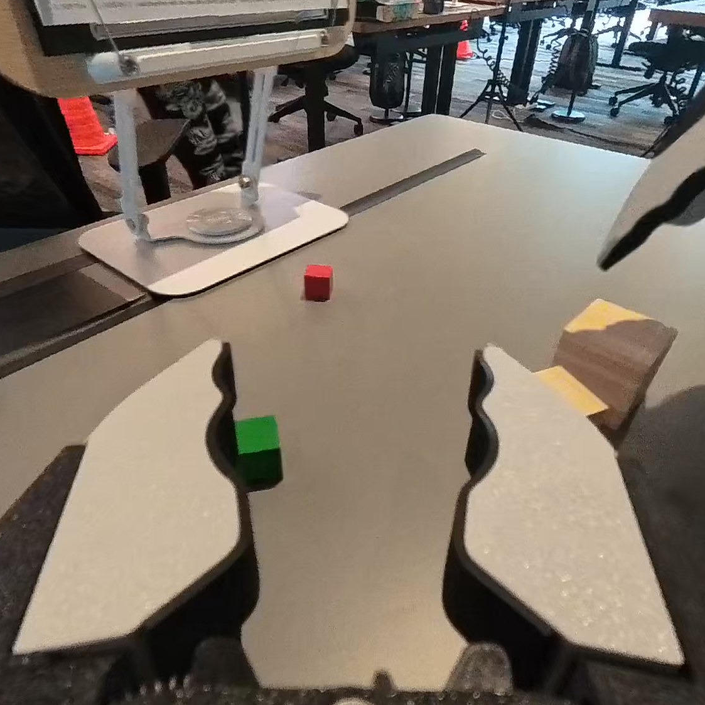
From the camera's viewpoint, the farther of the spot at pixel (x=95, y=309) and the spot at pixel (x=437, y=639) is the spot at pixel (x=95, y=309).
Seen from the camera, the spot at pixel (x=481, y=326) lies at a depth of 39.0 centimeters.
In the comparison between the spot at pixel (x=430, y=40) and the spot at pixel (x=156, y=67), the closer to the camera is the spot at pixel (x=156, y=67).
Looking through the camera, the spot at pixel (x=694, y=153) is about 23.7 centimeters away.
The spot at pixel (x=26, y=59) is at a depth of 30.8 centimeters.
In the real scene, the spot at pixel (x=481, y=326) and the spot at pixel (x=437, y=639) are separated by 24.2 centimeters, point to point.
